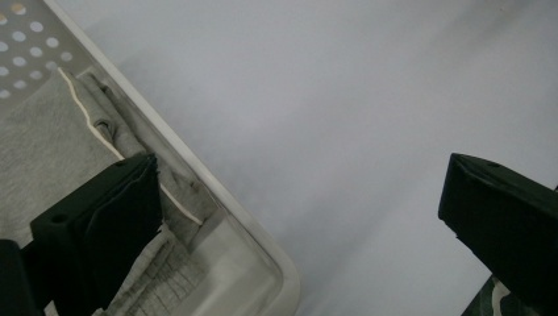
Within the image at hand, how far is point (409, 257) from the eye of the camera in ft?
0.646

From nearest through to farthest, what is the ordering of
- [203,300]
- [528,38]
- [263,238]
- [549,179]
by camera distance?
[263,238], [203,300], [549,179], [528,38]

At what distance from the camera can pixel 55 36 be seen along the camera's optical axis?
0.793ft

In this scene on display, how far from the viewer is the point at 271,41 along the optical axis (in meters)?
0.279

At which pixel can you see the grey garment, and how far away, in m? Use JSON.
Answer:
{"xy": [45, 141], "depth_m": 0.222}

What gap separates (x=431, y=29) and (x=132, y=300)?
335 mm

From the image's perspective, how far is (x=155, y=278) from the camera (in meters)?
0.181

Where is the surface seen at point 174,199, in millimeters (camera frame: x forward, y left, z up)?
(201, 74, -29)

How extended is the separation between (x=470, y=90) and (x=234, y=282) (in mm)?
249

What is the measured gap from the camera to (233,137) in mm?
240

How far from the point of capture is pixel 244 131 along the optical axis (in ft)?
0.794

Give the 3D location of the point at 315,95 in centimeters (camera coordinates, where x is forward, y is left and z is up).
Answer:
(25.2, -3.2, 5.5)

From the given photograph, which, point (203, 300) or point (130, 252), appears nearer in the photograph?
point (130, 252)

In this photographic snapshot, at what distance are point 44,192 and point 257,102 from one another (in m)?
0.176

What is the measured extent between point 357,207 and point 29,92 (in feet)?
0.988

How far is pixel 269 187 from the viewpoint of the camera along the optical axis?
22.1 cm

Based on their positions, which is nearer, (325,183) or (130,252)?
(130,252)

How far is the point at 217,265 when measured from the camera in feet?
0.652
